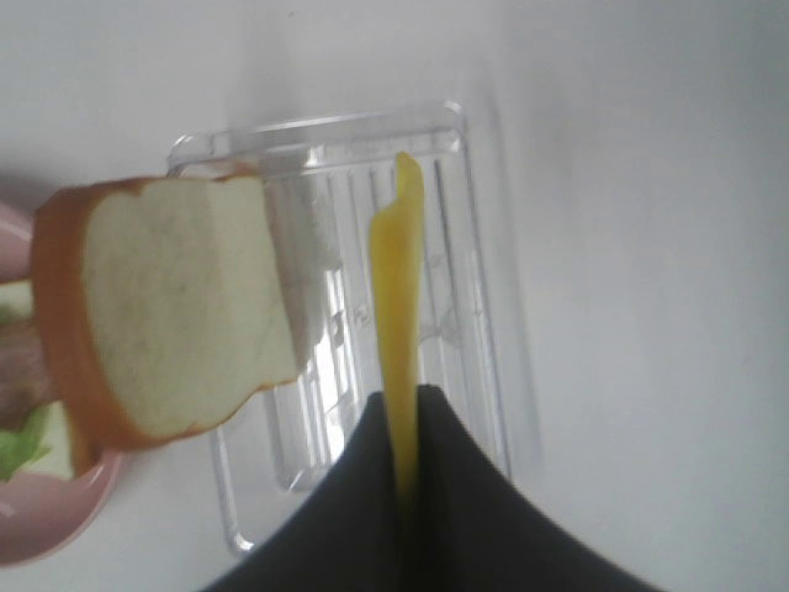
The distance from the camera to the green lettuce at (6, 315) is 31.7 centimetres.
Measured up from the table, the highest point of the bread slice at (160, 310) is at 14.5 centimetres.
